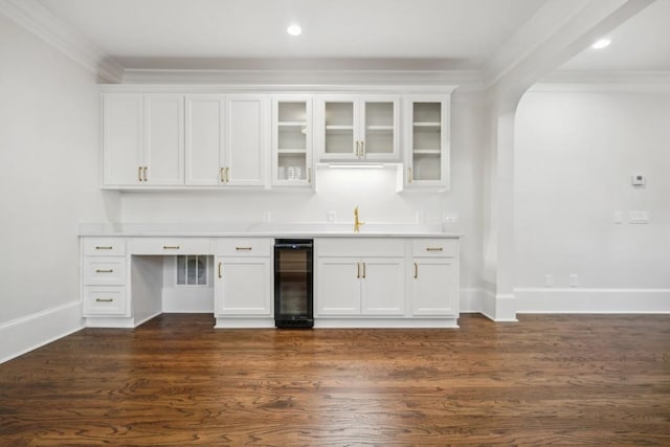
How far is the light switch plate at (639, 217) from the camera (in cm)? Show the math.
Edges: (628, 217), (648, 217)
True size ≈ 23.0 cm
Size in pixels = 648 − 628 = 20 px
Focal length ≈ 350 px
Distance = focal length × true size / size in pixels = 350 × 23.0 / 20 = 402.5 cm
